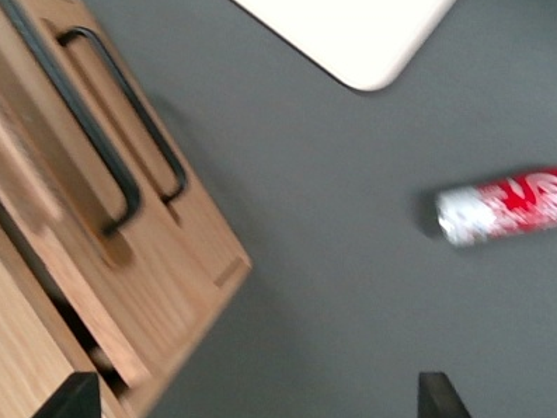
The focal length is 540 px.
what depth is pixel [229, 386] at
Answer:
Maybe 62 cm.
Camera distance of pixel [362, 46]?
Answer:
53 cm, roughly.
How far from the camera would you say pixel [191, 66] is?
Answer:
About 56 cm from the camera.
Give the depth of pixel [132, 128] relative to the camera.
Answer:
That's 47 cm.
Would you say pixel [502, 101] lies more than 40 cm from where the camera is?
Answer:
Yep
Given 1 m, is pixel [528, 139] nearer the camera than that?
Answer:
Yep
